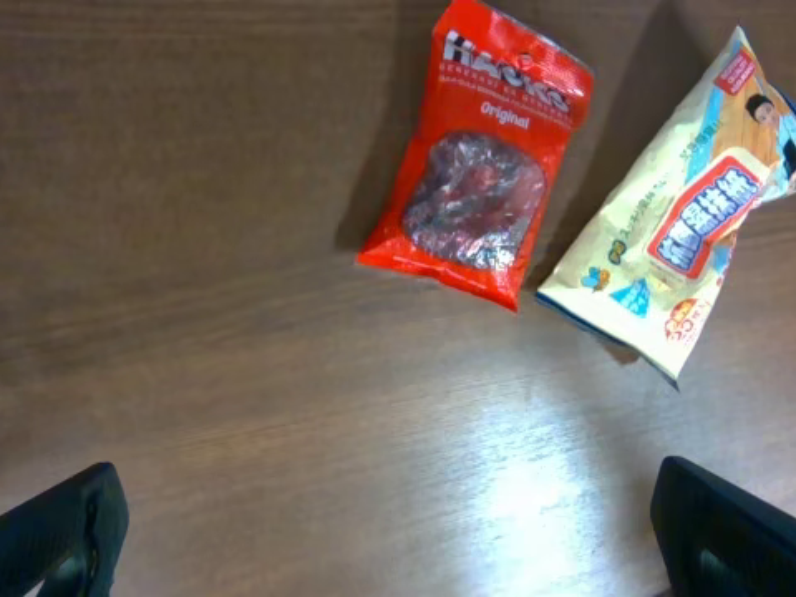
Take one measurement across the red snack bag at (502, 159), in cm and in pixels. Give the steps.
Real size ≈ 8.7 cm
Endpoints: (416, 131), (554, 177)
Size in the image = √((554 - 416)² + (177 - 131)²) = 145 px
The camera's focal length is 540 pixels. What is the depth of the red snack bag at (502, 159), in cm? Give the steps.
Distance = focal length · real size / size in the image = 540 · 8.7 / 145 = 32.4 cm
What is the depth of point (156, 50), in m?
0.288
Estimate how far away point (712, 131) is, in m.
0.355
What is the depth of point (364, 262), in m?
0.326
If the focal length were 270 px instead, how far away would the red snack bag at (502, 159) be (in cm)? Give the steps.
Distance = focal length · real size / size in the image = 270 · 8.7 / 145 = 16.2 cm
